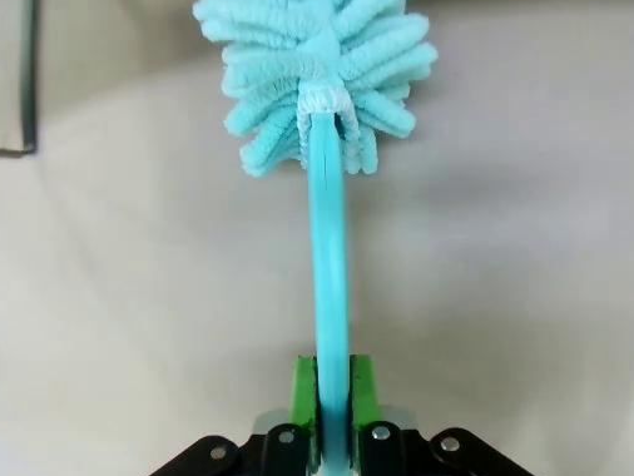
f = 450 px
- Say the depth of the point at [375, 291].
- 0.195 meters.
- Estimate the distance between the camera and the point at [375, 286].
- 0.195 meters.
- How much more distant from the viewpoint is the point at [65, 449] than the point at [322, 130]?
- 0.120 meters.
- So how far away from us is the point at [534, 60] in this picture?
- 0.171 meters.
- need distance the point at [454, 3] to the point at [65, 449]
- 0.348 meters.
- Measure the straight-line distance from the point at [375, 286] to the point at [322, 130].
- 0.086 meters.
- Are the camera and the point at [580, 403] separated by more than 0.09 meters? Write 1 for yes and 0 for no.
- 1
